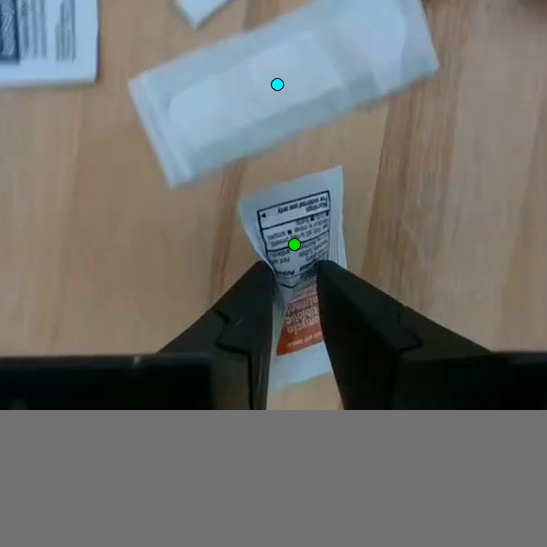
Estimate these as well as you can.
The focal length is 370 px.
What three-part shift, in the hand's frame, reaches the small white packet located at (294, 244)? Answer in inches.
0.0 to the right, 0.4 up and 0.0 back
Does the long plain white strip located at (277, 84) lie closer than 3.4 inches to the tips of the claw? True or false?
true
